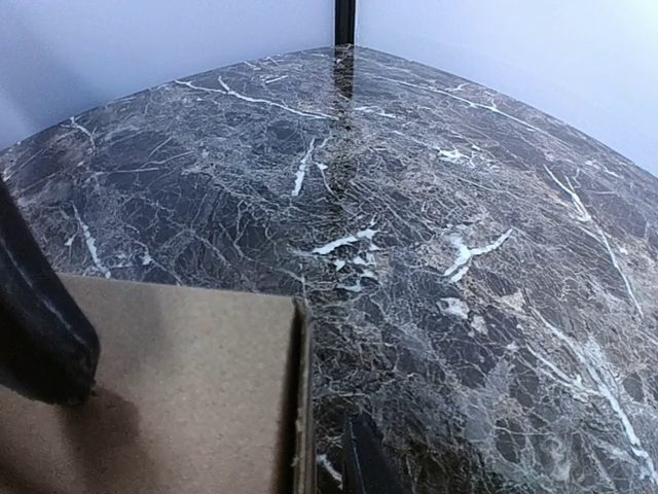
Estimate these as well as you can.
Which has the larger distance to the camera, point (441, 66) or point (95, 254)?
Point (441, 66)
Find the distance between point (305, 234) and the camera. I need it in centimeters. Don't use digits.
Twenty centimetres
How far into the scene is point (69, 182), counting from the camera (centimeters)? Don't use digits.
Twenty-five centimetres
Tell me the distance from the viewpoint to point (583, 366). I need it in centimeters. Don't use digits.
Thirteen centimetres
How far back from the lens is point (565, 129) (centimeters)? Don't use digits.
Thirty-five centimetres
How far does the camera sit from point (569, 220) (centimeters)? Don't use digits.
Twenty-one centimetres
